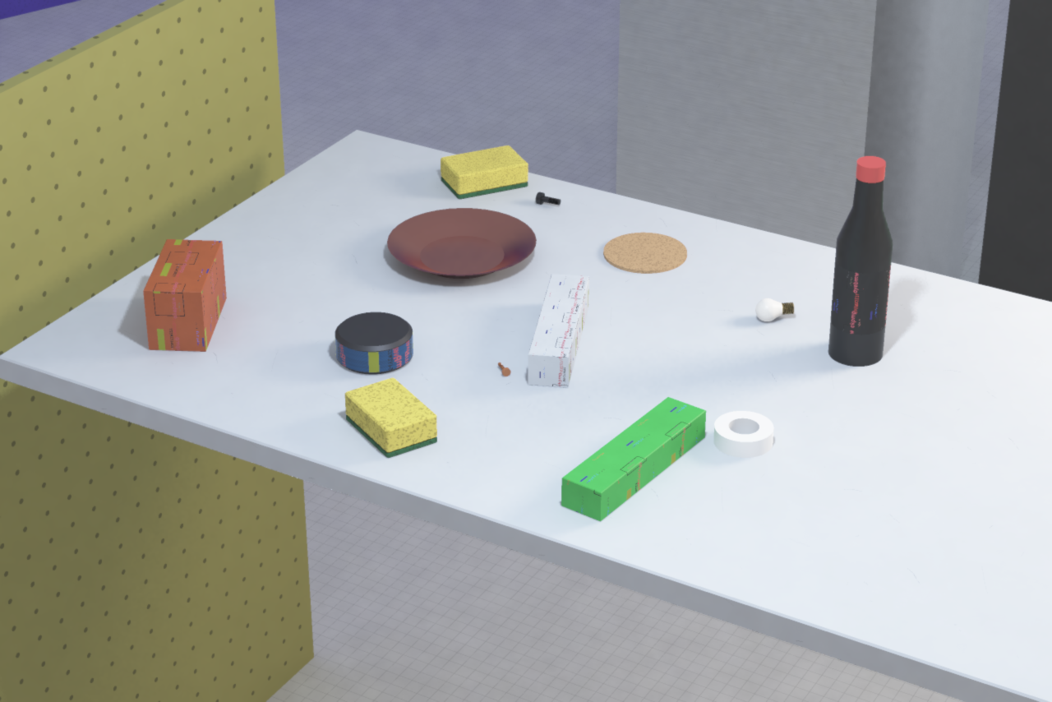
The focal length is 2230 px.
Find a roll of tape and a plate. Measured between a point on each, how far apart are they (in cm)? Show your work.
Roll of tape: at (740, 426), depth ≈ 230.9 cm
Plate: at (461, 242), depth ≈ 268.6 cm
Difference in the image plane ≈ 36.5 cm
Depth difference = 268.6 - 230.9 = 37.7 cm
Straight-line distance = sqrt(difference in the image plane^2 + depth difference^2) = sqrt(36.5^2 + 37.7^2) = 52.5 cm
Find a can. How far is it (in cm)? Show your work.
Pixel: (374, 343)
Edge pixels: (335, 342), (412, 342)
Apparent size = 412 - 335 = 77 px
Actual size ≈ 8.3 cm
Distance from the camera = focal length * actual size / apparent size = 2230 * 8.3 / 77 = 240.4 cm
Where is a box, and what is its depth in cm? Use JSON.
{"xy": [185, 295], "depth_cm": 242.9}
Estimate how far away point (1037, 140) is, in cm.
413.1
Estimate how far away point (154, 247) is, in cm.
287.8
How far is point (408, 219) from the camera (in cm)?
269.7
